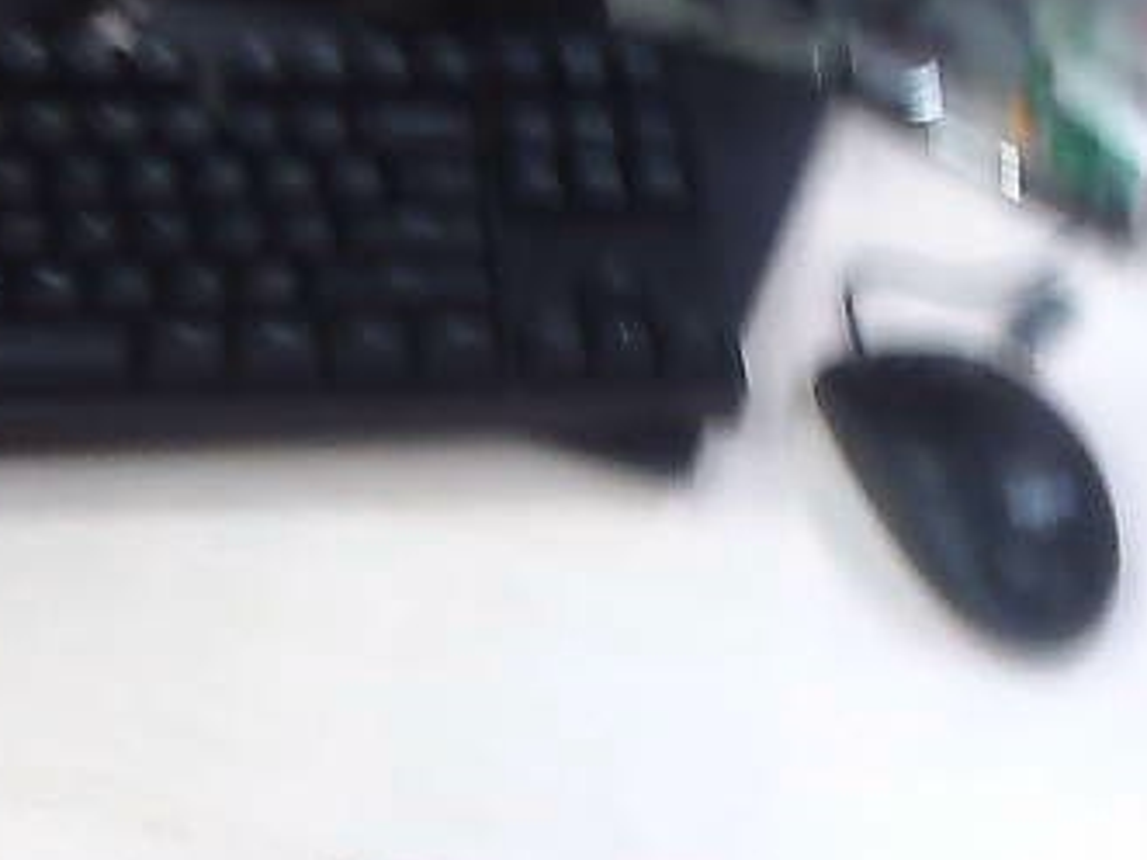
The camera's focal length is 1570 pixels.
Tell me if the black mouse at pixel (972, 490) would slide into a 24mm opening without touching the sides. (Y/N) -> N
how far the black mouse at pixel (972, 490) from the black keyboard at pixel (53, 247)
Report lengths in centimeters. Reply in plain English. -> The vector from the black mouse at pixel (972, 490) to the black keyboard at pixel (53, 247) has a length of 25.9cm.
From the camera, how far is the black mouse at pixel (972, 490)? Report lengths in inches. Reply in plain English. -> Measured from the camera, the black mouse at pixel (972, 490) is 16.8in away.
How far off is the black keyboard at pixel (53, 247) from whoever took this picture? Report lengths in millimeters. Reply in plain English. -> Relative to the camera, the black keyboard at pixel (53, 247) sits at a depth of 430mm.
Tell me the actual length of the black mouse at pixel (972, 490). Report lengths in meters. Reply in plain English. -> Based on the photo, the length of the black mouse at pixel (972, 490) is estimated at 0.091m.
